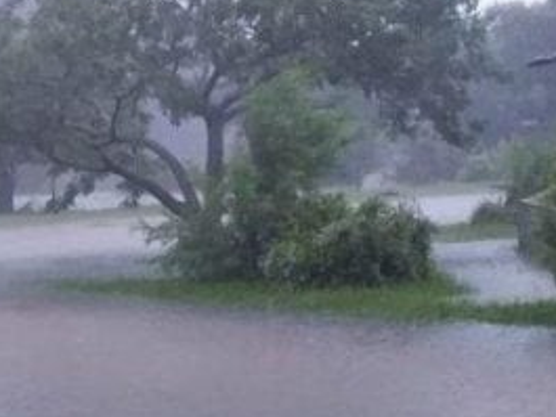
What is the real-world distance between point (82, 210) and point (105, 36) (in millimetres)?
21296

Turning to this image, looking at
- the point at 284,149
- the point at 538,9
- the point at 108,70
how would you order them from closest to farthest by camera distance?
the point at 284,149 → the point at 108,70 → the point at 538,9

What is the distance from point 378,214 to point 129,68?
8.49m

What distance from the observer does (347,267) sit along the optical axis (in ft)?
59.1

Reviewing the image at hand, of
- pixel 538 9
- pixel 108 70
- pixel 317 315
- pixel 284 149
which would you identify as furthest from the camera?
pixel 538 9

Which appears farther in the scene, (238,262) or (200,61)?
(200,61)

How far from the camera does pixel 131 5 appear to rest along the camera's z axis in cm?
2531

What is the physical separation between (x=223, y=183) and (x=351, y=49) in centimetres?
838

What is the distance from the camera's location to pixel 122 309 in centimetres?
1699

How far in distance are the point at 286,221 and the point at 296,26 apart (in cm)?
850

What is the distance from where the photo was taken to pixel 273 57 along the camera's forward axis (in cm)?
2719

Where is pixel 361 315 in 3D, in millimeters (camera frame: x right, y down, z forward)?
(865, 1117, 15554)

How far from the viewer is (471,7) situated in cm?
2991

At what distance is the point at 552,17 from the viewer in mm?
54721

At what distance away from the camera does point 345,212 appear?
724 inches

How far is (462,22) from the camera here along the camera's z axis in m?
29.9

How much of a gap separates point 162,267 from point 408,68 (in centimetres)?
981

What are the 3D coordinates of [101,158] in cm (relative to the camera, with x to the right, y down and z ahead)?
(-306, -88, 2558)

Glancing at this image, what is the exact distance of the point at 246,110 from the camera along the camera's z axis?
19.3 metres

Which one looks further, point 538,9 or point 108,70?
point 538,9

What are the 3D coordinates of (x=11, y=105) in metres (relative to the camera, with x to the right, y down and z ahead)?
(-4.36, -1.70, 23.96)

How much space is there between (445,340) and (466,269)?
7111 millimetres
